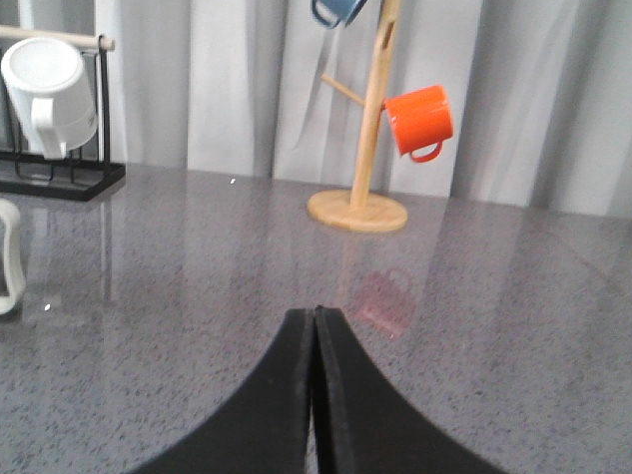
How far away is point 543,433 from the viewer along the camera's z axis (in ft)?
0.98

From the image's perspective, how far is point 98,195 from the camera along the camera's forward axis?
58.2 centimetres

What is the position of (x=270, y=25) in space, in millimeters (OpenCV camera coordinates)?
(-67, -307, 709)

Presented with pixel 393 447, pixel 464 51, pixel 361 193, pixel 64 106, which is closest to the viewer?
pixel 393 447

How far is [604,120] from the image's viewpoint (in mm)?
726

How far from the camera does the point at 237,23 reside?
694 millimetres

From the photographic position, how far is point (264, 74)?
733 millimetres

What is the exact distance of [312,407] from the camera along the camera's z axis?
0.320 feet

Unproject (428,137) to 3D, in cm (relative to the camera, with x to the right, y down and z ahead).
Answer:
(13.2, -11.7, 57.7)

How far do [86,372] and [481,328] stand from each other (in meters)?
0.29

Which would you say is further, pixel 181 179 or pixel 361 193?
pixel 181 179

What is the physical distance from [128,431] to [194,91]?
1.877 ft

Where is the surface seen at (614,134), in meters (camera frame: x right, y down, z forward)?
(0.440, -0.152, 0.732)

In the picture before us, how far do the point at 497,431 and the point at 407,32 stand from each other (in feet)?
1.81

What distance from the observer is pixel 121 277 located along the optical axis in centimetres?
41.0

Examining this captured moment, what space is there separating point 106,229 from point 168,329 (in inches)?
7.82

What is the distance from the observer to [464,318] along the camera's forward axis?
42.0 cm

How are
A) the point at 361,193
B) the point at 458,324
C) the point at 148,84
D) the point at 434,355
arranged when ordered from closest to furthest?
the point at 434,355 < the point at 458,324 < the point at 361,193 < the point at 148,84

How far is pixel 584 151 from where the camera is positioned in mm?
747

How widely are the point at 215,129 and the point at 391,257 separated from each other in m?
0.38

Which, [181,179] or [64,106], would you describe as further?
[181,179]

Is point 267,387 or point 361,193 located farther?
point 361,193

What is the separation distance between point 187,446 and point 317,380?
37 millimetres
